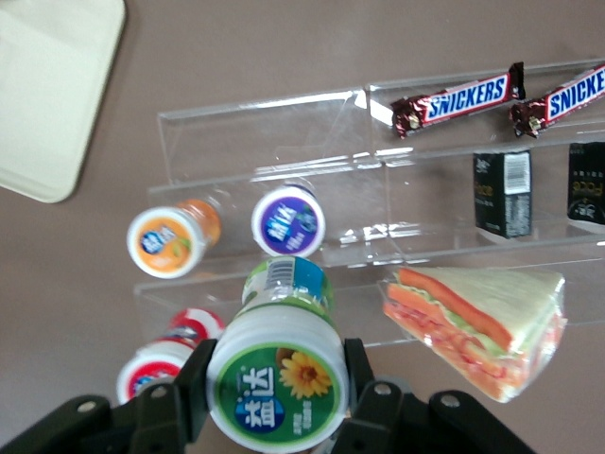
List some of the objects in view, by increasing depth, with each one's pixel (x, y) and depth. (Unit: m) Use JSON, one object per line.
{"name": "wrapped sandwich", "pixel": [499, 329], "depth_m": 0.210}
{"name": "orange gum bottle", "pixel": [167, 242], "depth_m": 0.279}
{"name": "black small box", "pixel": [502, 182], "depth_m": 0.303}
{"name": "black small box", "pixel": [586, 198], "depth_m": 0.328}
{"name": "chocolate bar", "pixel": [414, 113], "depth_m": 0.388}
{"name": "chocolate bar", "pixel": [530, 117], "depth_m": 0.390}
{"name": "white plastic tray", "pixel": [56, 57], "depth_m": 0.417}

